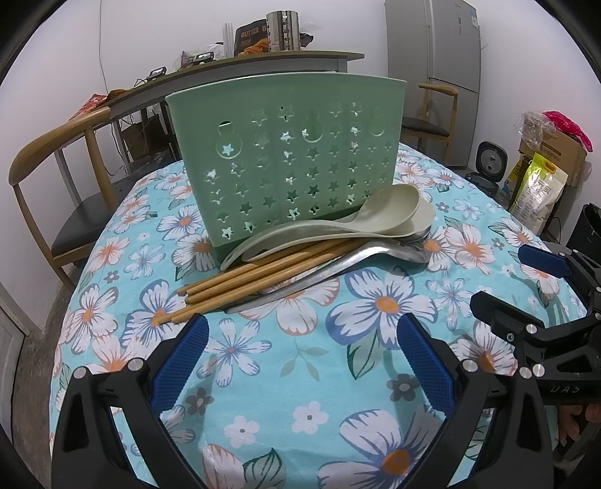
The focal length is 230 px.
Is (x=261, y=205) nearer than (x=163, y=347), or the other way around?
(x=163, y=347)

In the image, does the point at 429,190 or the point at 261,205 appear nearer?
the point at 261,205

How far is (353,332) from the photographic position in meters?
0.133

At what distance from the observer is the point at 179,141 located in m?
0.116

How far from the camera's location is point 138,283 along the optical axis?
17.2cm

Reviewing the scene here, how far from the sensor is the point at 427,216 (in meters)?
0.171

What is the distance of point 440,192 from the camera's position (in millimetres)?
251

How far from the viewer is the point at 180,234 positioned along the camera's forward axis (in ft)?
0.737

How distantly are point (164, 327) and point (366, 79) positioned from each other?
0.771 ft

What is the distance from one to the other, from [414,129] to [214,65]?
3.373ft

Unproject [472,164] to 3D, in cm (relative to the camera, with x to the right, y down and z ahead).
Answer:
(157.6, -80.3, 157.9)

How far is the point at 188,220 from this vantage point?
0.799 ft

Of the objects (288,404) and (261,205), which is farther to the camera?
(261,205)

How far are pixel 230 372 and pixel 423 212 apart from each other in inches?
7.39

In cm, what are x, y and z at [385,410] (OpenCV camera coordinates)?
(4.4, 8.2, 9.4)

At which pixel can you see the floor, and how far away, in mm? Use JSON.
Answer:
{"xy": [460, 170], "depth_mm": 1566}

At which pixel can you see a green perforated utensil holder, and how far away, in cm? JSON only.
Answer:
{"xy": [289, 158], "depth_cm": 15.3}

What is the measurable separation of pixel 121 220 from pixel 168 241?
13.3 cm

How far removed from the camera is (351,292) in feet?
0.506

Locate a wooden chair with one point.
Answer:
(53, 139)

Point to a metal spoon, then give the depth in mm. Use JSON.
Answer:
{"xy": [359, 257], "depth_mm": 167}
